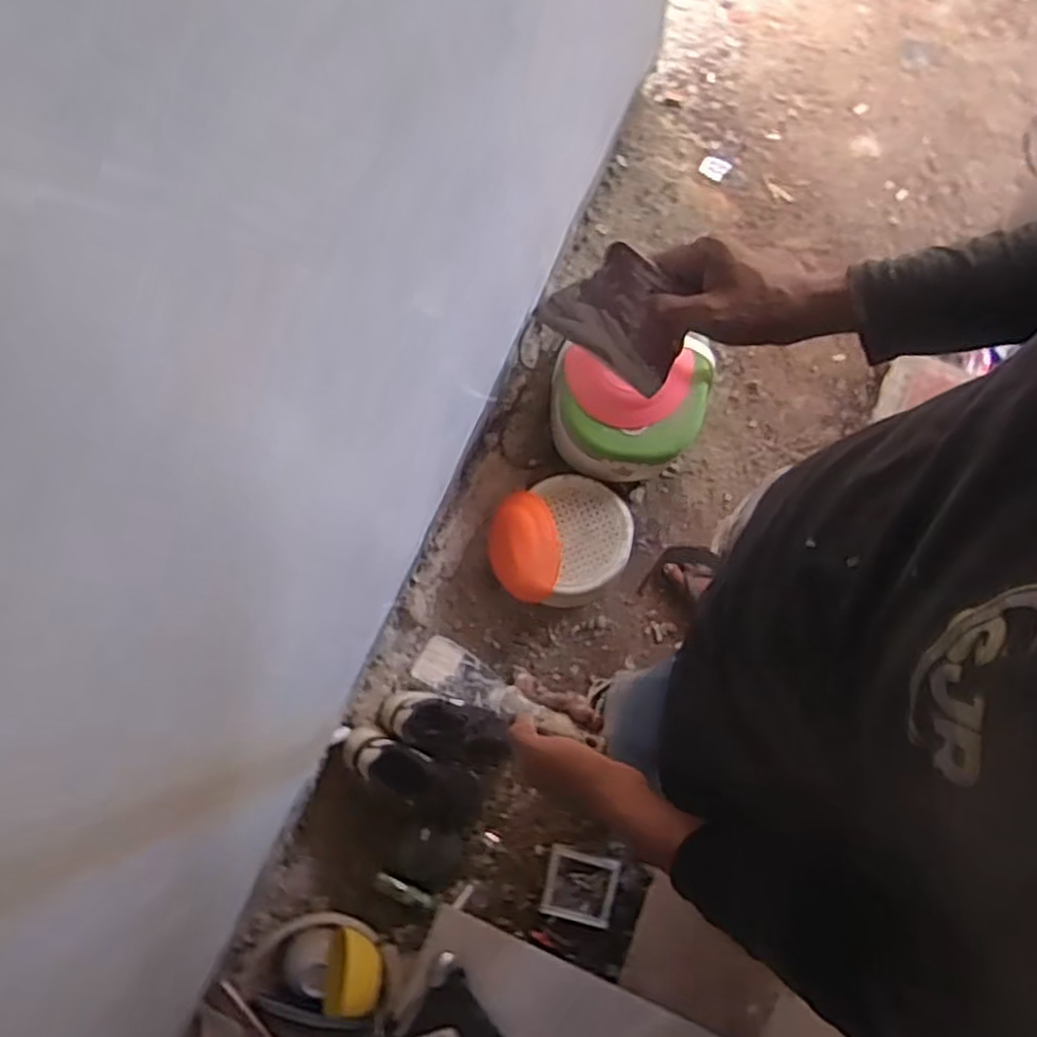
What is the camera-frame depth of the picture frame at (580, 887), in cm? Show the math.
Opposite edges: (587, 853), (571, 923)
Physical size parallel to the image plane ≈ 13.3 cm
Apparent size = √((587 - 571)² + (923 - 853)²) = 72 px
Focal length ≈ 770 px
Depth = focal length × physical size / apparent size = 770 × 13.3 / 72 = 142.2 cm
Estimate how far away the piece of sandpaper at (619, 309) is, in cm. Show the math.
Opposite edges: (546, 298), (664, 383)
Physical size parallel to the image plane ≈ 11.2 cm
Apparent size = √((664 - 546)² + (383 - 298)²) = 145 px
Depth = focal length × physical size / apparent size = 770 × 11.2 / 145 = 59.5 cm
